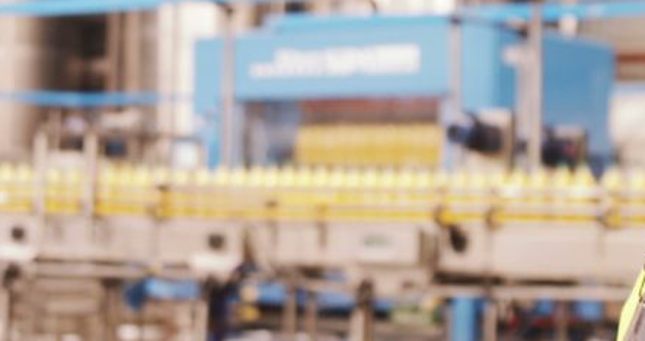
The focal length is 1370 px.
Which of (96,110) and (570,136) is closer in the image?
(570,136)

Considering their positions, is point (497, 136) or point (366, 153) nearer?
point (497, 136)

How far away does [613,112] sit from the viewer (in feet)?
39.5

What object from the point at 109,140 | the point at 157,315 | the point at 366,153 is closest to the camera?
the point at 366,153

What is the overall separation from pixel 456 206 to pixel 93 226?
70.5 inches

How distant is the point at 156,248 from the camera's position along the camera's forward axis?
6316mm

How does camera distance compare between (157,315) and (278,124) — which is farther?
(157,315)

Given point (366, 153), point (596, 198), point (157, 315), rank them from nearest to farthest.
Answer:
point (596, 198) < point (366, 153) < point (157, 315)

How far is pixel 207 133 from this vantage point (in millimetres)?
9213

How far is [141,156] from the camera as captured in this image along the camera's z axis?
12343 mm

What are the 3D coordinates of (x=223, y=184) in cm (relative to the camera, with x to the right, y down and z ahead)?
(-45, 6, 626)

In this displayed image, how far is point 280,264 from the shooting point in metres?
6.25

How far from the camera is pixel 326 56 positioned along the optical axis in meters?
8.33

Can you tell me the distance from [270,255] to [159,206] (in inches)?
23.8

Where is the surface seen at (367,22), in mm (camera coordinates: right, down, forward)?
(273, -893, 8247)

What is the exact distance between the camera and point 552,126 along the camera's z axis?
8486 mm

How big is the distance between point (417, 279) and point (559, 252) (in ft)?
2.16

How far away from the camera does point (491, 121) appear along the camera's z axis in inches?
275

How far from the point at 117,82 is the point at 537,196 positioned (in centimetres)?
982

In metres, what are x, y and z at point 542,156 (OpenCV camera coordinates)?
(1.29, -0.08, 8.06)

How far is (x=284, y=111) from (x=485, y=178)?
3.21 m

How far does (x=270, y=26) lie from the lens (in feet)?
29.9

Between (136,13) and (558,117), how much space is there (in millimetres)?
6353
